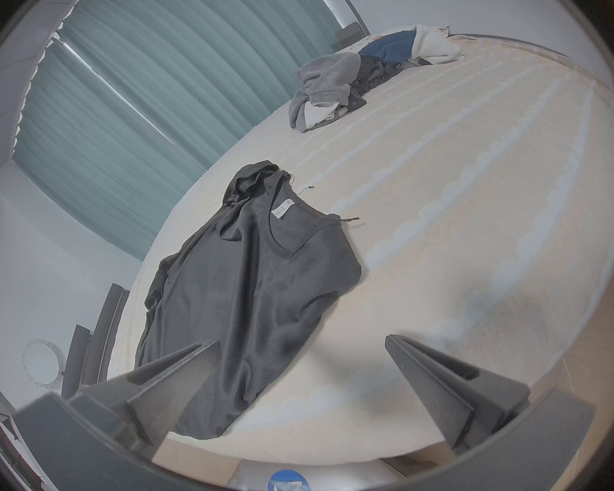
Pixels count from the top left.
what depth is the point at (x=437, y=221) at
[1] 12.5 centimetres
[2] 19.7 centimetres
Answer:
[1] 12.5 centimetres
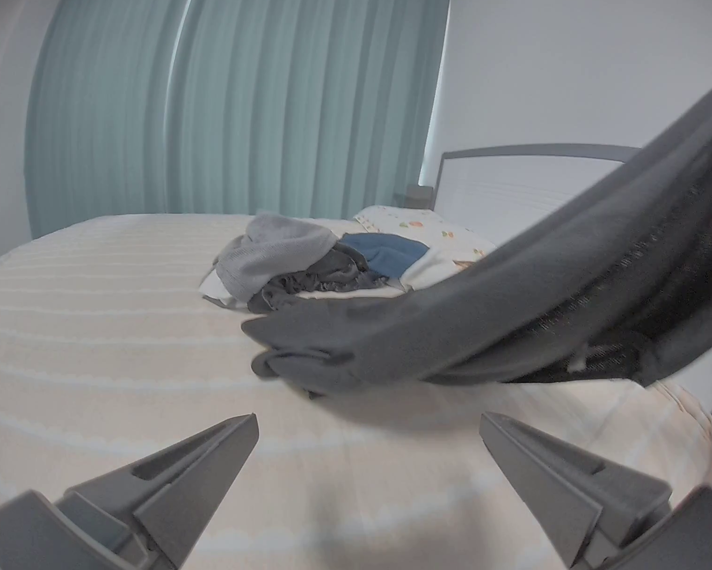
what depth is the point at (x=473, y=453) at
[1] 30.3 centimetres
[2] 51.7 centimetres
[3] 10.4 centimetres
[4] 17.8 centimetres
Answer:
[4] 17.8 centimetres
